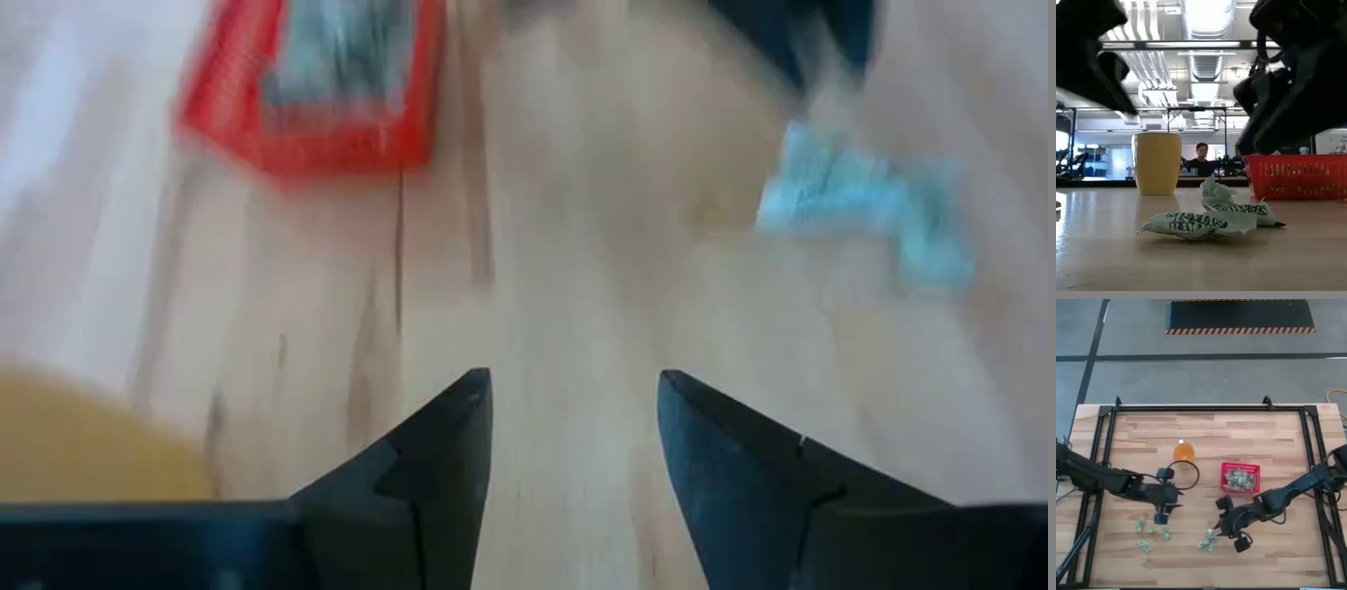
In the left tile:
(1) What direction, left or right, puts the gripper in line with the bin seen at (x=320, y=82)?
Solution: Left.
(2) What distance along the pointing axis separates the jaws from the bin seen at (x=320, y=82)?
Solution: About 18 centimetres.
